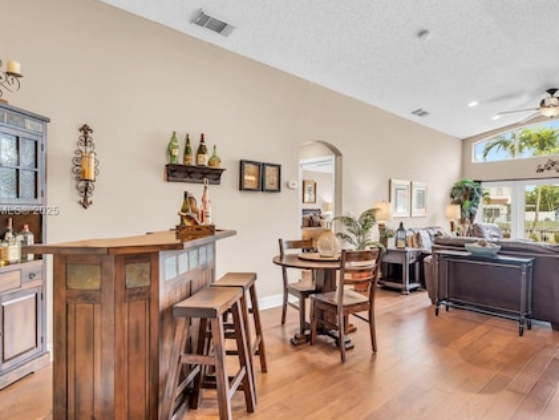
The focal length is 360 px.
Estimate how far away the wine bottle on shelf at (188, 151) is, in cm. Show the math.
Edge pixels: (188, 133), (188, 165)
Actual size ~ 32.7 cm
Apparent size = 165 - 133 = 32 px
Distance from the camera = focal length * actual size / apparent size = 360 * 32.7 / 32 = 367.9 cm
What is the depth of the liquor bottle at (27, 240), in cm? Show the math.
Edge pixels: (26, 223), (28, 261)
Actual size ~ 28.4 cm
Apparent size = sqrt((28 - 26)**2 + (261 - 223)**2) = 38 px
Distance from the camera = focal length * actual size / apparent size = 360 * 28.4 / 38 = 269.1 cm
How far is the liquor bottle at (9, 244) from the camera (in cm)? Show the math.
Edge pixels: (10, 217), (10, 264)
Actual size ~ 33.6 cm
Apparent size = 264 - 217 = 47 px
Distance from the camera = focal length * actual size / apparent size = 360 * 33.6 / 47 = 257.4 cm
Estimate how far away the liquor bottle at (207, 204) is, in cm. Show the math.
Edge pixels: (205, 179), (207, 225)
Actual size ~ 30.8 cm
Apparent size = sqrt((207 - 205)**2 + (225 - 179)**2) = 46 px
Distance from the camera = focal length * actual size / apparent size = 360 * 30.8 / 46 = 241.0 cm
